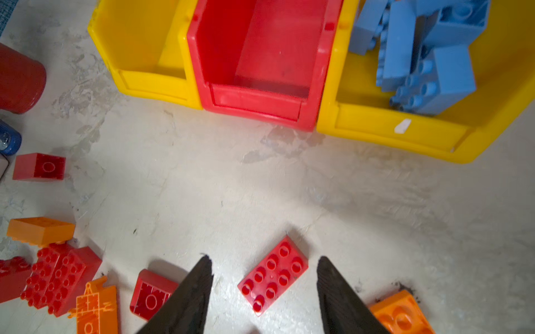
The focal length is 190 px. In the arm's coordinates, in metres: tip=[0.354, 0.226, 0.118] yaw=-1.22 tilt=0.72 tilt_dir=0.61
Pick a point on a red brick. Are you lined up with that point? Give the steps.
Red brick: pixel (273, 275)
Spot straight below the gripper: (285, 244)
Error right in the picture ≈ -0.012 m
Error up in the picture ≈ -0.027 m
Picture right, in the arm's axes = (cos(yaw), sin(yaw)) = (cos(-1.22), sin(-1.22)) = (0.344, -0.939)
Picture up, in the arm's axes = (-sin(yaw), cos(yaw)) = (0.939, 0.344)
Move = error right × picture right + error up × picture up = -0.012 × (0.344, -0.939) + (-0.027) × (0.939, 0.344) = (-0.029, 0.002) m
Target = tip + move = (0.354, 0.226) + (-0.029, 0.002) = (0.325, 0.228) m
Distance to move = √((-0.029)² + 0.002²) = 0.029 m
Lined up (within 0.02 m)? 0.029 ≥ 0.02, so no
